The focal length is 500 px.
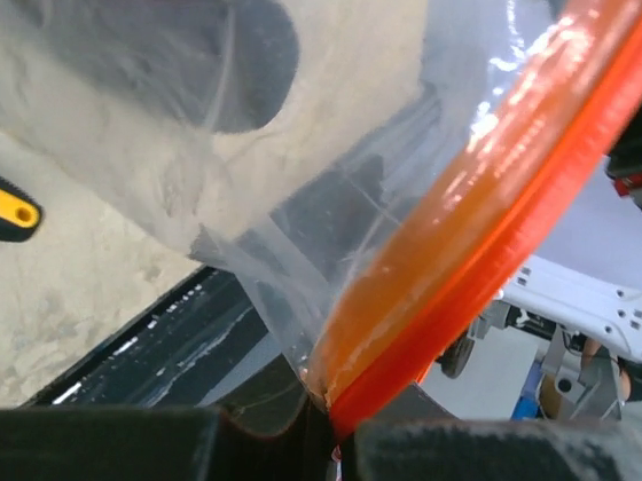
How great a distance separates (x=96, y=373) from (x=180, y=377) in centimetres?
8.2

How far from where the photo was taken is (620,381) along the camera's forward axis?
73.4 centimetres

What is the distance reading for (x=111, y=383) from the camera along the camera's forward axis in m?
0.367

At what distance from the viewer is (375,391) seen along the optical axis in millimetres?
82

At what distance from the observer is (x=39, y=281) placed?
300mm

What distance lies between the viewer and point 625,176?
14.6 cm

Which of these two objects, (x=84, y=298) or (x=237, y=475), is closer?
(x=237, y=475)

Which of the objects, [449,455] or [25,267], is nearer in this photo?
[449,455]

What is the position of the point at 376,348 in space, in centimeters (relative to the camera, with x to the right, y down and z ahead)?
(1.0, 1.9, 8.6)

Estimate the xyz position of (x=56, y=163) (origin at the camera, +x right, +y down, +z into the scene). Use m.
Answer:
(-0.144, -0.043, 0.283)

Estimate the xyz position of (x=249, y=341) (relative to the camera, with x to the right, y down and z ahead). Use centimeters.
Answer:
(-6.8, 9.8, 49.0)

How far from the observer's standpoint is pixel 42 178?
0.281m

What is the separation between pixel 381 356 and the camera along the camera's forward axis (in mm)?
85

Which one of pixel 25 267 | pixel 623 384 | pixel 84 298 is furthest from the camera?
pixel 623 384

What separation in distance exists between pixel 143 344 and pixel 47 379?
68 mm

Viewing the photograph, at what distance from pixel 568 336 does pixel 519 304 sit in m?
0.468

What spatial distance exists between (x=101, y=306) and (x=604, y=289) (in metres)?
0.414

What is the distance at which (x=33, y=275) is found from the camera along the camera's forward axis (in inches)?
11.66

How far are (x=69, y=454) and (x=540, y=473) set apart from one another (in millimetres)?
29

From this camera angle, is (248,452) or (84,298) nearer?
(248,452)

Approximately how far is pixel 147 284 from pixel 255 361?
0.592 ft

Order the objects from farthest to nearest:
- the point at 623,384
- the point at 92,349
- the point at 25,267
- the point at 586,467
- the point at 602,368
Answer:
the point at 602,368
the point at 623,384
the point at 92,349
the point at 25,267
the point at 586,467

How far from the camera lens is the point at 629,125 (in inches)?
5.70
